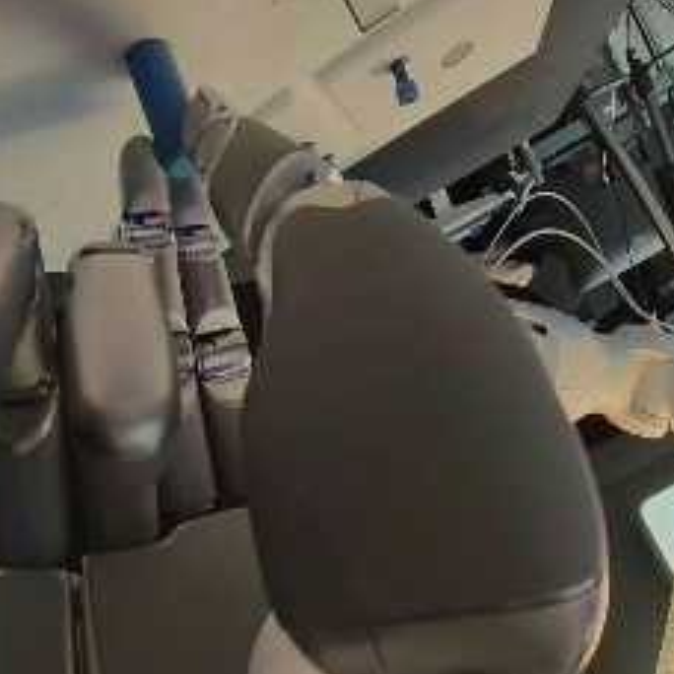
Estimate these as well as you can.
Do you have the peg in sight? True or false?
true
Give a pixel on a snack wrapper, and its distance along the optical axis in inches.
I can't spot any snack wrapper.
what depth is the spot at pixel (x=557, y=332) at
The distance between the lens and the spot at pixel (x=557, y=332) is 14.5 inches.
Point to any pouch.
This photo doesn't show any pouch.
